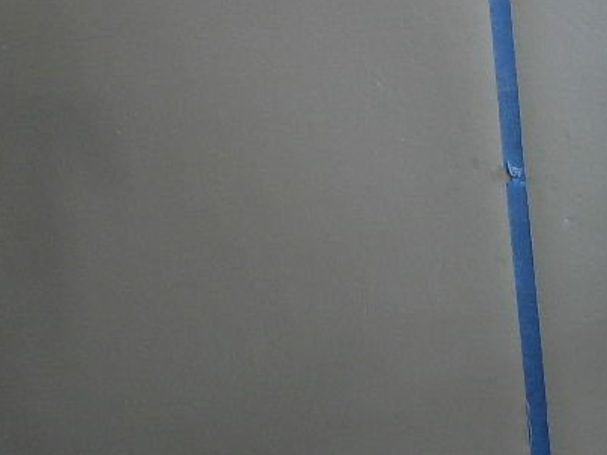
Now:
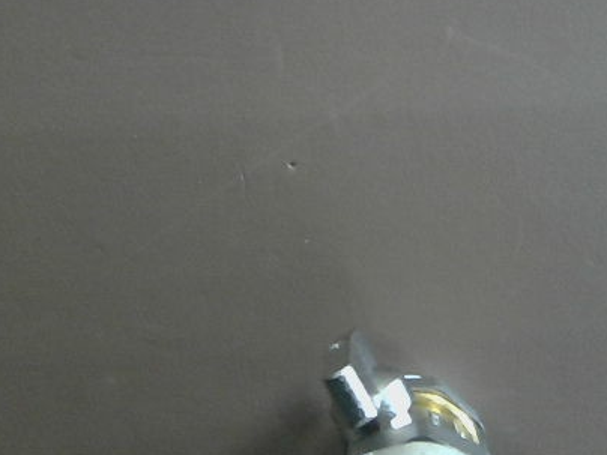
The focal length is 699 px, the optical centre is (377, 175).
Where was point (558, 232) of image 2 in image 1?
out of view
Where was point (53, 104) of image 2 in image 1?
out of view
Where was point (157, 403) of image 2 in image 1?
out of view
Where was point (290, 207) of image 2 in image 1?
out of view
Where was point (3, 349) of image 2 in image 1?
out of view
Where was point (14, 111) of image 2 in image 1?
out of view
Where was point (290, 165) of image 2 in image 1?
out of view
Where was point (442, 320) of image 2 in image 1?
out of view
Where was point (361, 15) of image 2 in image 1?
out of view
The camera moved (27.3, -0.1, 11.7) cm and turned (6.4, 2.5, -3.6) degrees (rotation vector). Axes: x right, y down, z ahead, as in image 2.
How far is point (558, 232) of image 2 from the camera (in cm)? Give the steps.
Same point in image 1: out of view, so can't triangulate
Depth by eye ≈ 23.1 cm
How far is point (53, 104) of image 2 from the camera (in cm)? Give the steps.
Same point in image 1: out of view, so can't triangulate
Depth by eye ≈ 23.6 cm
